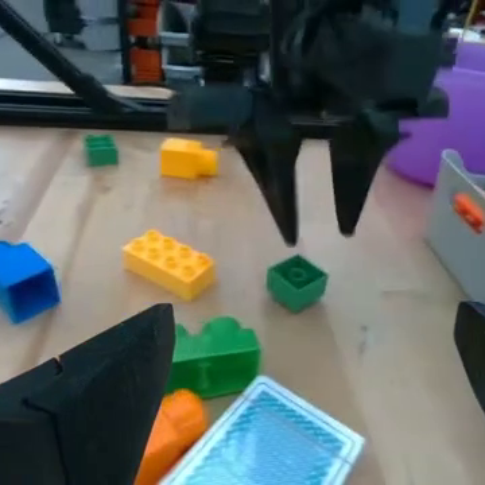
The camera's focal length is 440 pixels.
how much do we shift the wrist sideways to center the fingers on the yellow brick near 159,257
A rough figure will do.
From here, 9 centimeters left.
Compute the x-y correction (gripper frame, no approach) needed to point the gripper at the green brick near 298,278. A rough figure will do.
Move 1 centimeter right and 8 centimeters down.
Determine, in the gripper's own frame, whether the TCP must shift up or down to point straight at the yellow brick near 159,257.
Move the gripper down.
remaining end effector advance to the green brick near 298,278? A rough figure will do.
20 centimeters more.
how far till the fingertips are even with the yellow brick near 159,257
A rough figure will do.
The yellow brick near 159,257: 20 centimeters.
